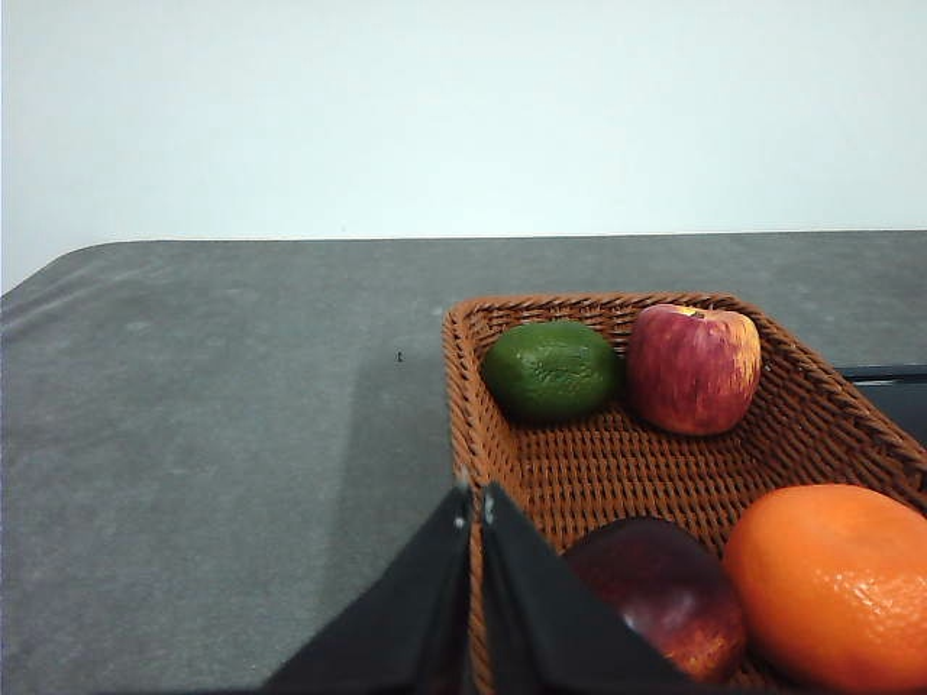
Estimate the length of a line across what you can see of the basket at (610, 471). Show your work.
Physical size ≈ 19.9 cm
Edges: (451, 424), (894, 424)
Size in pixels = 894 − 451 = 443 px
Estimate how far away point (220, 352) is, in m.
0.487
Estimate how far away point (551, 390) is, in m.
0.357
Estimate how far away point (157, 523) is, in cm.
32.1
